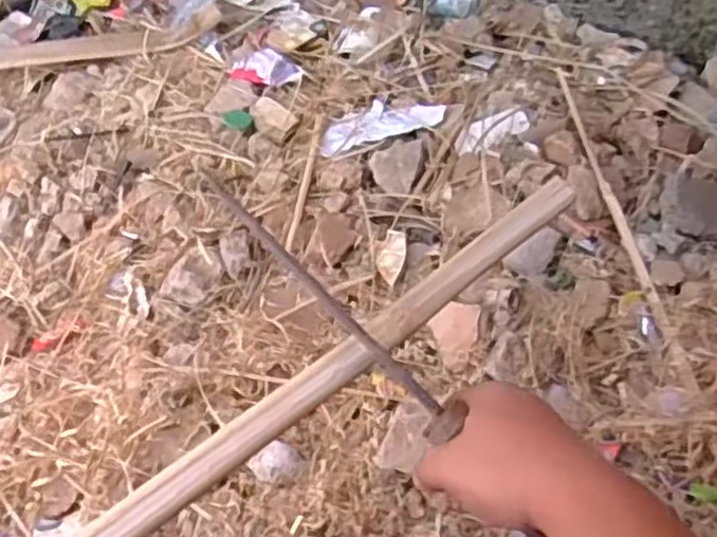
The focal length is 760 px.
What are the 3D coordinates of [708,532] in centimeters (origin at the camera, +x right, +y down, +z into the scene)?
(34.1, 25.8, 74.3)

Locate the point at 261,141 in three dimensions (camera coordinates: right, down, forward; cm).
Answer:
(-14.0, -18.5, 110.4)

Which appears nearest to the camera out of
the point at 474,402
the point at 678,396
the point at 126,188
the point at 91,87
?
the point at 474,402

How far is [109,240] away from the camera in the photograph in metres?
1.01

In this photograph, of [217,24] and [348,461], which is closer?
[348,461]

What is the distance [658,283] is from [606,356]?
0.12 m

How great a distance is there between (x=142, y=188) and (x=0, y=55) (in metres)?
0.43

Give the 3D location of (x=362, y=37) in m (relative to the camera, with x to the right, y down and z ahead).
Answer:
(0.006, -0.372, 1.224)

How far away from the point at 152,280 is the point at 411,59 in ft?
1.78

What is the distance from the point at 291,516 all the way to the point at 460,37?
0.80 metres

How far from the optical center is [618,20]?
1222 mm

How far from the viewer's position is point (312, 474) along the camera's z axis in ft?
2.66

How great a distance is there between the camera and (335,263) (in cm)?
95.9

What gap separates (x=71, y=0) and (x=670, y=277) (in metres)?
1.07

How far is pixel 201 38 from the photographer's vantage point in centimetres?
123.7

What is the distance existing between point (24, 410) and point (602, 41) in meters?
0.97

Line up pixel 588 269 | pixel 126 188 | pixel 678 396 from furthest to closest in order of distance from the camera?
pixel 126 188
pixel 588 269
pixel 678 396

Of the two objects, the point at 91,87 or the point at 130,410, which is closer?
the point at 130,410

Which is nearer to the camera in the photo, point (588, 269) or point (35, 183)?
point (588, 269)

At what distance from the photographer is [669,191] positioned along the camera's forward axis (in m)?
0.94

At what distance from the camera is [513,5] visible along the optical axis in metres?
1.27

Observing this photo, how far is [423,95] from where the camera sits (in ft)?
3.80

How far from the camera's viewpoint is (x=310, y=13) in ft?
4.16
